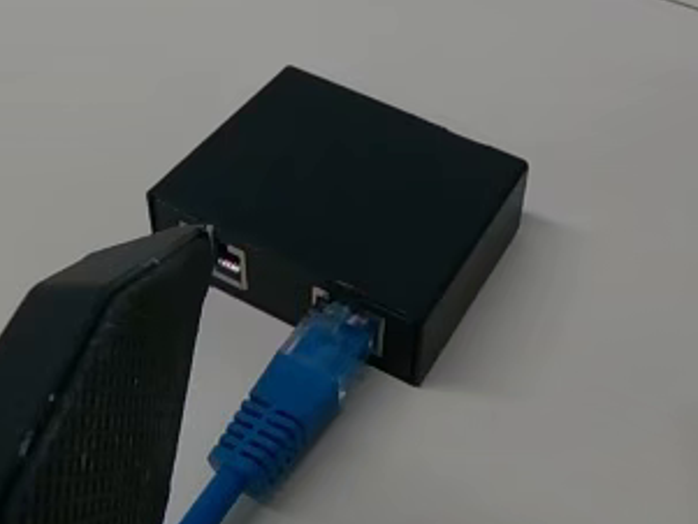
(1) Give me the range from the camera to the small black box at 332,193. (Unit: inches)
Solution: 6.6
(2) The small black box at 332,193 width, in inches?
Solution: 2.3
